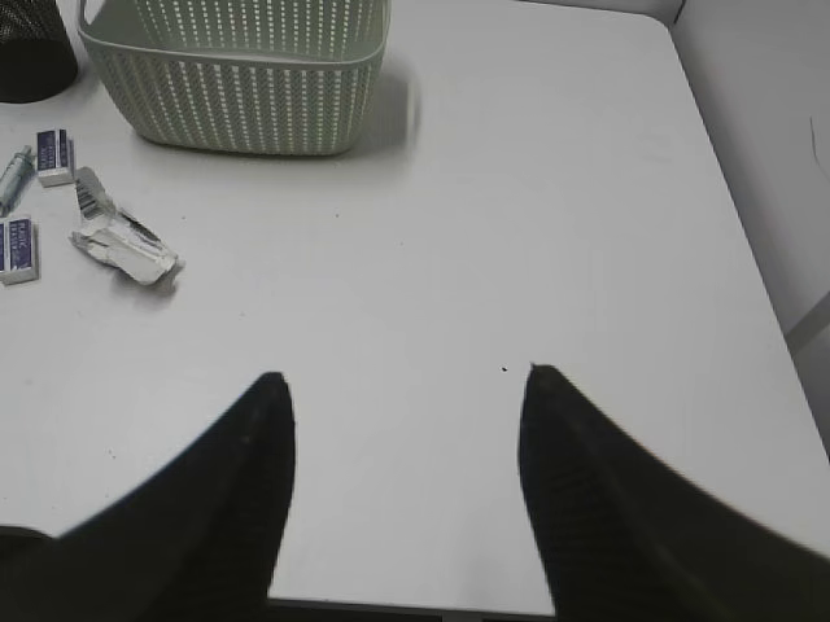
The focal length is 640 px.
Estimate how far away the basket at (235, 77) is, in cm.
42.9
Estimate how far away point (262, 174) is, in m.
0.47
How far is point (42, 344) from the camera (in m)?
0.37
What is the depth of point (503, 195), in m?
0.48
